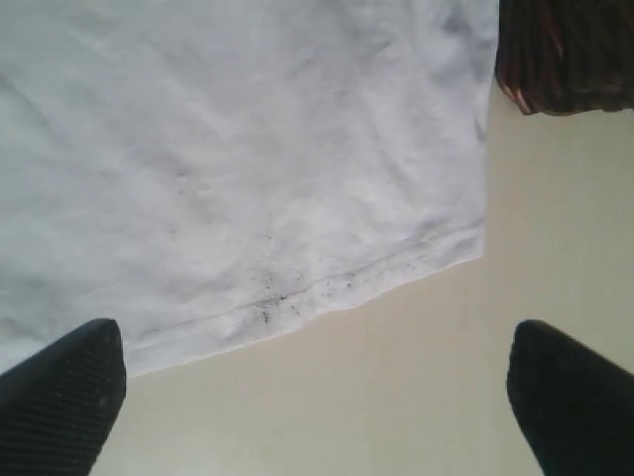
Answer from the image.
Q: I need to know which of the point at column 442, row 198 and the point at column 285, row 98 is farther from the camera.
A: point at column 442, row 198
Q: Please determine whether the point at column 431, row 203 is closer to the camera than the point at column 156, row 279. Return a boolean.
A: False
Q: Measure the point at column 95, row 360 to the point at column 285, row 98, straight line. Answer in m. Just the number.
A: 0.153
Q: Work out how much farther the point at column 625, row 19 lies from the camera than the point at column 95, row 360 does. Answer in m. Just the number.
A: 0.112
Q: What's the distance from my viewpoint to the point at column 307, row 453, in m? Just the number.
A: 0.266
